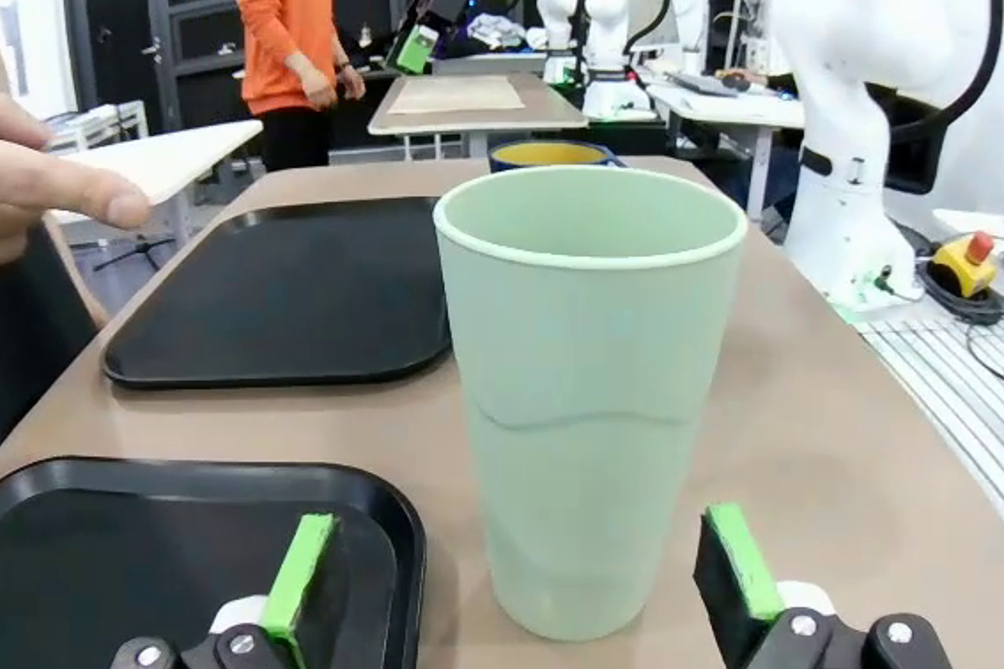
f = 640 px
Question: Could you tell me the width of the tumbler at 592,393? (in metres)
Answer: I'd estimate 0.072 metres.

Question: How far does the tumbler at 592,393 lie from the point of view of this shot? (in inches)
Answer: Depth: 6.2 inches.

